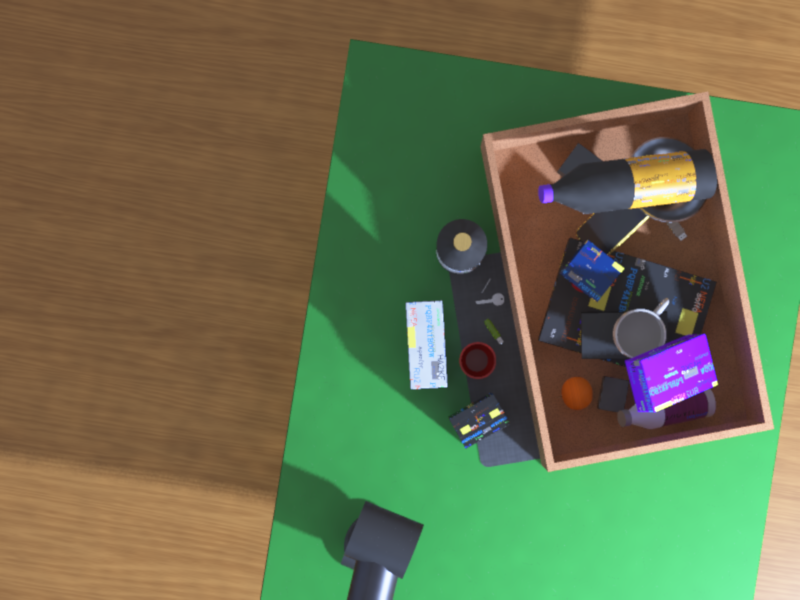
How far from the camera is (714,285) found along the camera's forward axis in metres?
3.977

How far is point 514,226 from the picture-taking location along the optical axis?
4.039 m

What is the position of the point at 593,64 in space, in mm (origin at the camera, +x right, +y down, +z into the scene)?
(419, -509, 4728)

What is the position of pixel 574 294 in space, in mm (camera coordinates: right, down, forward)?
(318, -10, 3980)

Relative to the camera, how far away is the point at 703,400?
396.4 cm

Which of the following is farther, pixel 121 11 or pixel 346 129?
pixel 121 11

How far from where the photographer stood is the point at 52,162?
473.8 cm

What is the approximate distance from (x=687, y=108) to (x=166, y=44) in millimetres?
1322

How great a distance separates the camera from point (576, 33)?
473.0 centimetres

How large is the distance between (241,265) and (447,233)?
3.400ft

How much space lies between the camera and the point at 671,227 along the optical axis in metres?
4.027

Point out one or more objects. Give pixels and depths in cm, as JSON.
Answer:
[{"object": "bottle", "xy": [461, 246], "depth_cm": 372.9}, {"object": "cup", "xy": [477, 360], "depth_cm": 403.0}]

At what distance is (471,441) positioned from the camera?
12.688 ft

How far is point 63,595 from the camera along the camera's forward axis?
15.466 feet

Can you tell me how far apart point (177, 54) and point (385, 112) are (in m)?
0.847

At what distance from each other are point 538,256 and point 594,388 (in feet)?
0.867
